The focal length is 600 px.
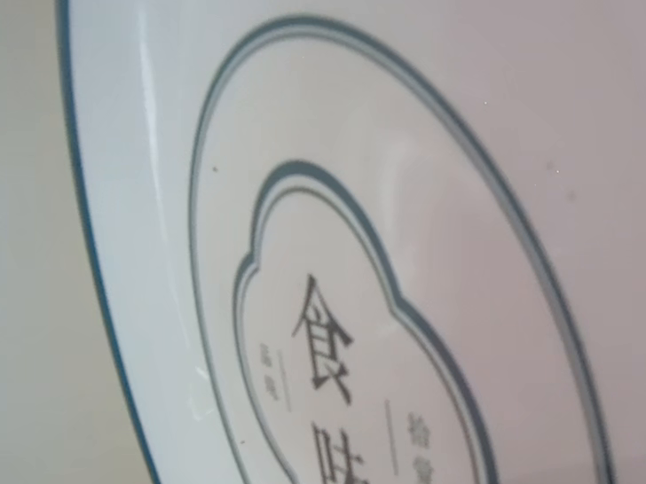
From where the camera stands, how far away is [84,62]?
0.490 feet

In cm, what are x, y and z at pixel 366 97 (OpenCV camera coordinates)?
(0.7, -1.8, 8.3)

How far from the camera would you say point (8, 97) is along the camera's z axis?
17.0 centimetres

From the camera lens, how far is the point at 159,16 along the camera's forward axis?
4.99 inches

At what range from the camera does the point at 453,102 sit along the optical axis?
0.070 metres

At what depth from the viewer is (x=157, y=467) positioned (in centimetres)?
16.6

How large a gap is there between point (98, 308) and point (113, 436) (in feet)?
0.126

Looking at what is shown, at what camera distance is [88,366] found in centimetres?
19.1

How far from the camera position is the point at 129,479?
7.69 inches

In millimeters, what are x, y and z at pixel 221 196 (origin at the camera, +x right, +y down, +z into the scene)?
(-17, -7, 124)

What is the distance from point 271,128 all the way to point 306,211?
0.014 m

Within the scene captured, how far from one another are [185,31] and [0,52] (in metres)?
0.065

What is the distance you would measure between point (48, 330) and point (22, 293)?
11 mm

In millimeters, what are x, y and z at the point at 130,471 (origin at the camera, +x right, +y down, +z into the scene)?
(-53, 65, 195)

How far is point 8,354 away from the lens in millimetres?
196

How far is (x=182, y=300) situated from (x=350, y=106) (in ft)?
0.250

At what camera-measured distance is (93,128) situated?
0.506 feet
